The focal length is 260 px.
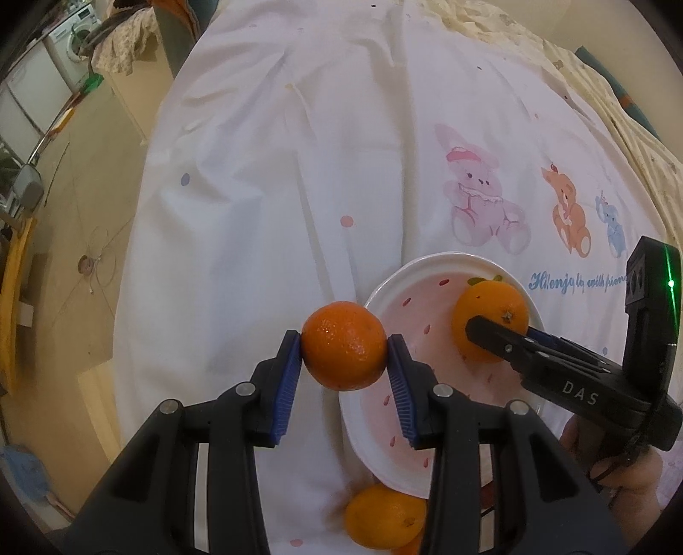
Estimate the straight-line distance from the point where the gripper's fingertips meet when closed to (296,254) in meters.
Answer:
0.08

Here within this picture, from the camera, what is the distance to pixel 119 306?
163 millimetres

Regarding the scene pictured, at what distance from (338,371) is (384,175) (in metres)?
0.18

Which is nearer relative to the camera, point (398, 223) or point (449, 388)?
point (449, 388)

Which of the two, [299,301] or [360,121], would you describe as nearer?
[299,301]

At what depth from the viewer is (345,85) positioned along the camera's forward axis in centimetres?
24.6

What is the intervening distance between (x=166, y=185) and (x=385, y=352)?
20.4cm

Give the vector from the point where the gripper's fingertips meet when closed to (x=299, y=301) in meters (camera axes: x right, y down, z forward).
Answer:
(-0.030, -0.016, 0.046)

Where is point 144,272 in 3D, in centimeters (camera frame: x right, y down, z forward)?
(-15.1, -0.1, 15.8)

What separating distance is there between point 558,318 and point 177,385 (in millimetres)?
348

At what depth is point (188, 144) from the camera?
0.18 m

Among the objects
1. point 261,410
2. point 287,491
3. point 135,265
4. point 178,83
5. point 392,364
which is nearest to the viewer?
point 261,410

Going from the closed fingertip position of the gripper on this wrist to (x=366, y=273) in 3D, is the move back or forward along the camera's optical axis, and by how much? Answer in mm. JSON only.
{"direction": "forward", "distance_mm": 67}

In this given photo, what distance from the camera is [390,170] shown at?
0.732ft

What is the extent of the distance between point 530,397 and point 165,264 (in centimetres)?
32.9

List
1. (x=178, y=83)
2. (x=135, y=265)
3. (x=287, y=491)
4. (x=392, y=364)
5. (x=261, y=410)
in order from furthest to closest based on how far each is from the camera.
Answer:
(x=178, y=83), (x=135, y=265), (x=287, y=491), (x=392, y=364), (x=261, y=410)

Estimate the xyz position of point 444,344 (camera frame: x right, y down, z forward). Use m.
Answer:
(0.082, 0.057, 0.199)

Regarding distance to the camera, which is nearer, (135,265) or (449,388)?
(449,388)

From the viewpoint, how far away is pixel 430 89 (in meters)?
0.27

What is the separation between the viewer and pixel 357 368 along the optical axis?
104 millimetres

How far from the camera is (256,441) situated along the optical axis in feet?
0.21

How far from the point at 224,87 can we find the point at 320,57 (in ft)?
0.46

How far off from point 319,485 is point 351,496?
2.9cm

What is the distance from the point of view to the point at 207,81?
7.96 inches

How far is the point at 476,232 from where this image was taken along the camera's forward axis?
227mm

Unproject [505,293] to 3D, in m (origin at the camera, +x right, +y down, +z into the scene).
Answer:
(0.119, 0.014, 0.167)

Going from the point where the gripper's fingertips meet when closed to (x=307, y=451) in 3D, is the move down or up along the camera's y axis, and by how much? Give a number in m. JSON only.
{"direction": "down", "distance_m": 0.085}
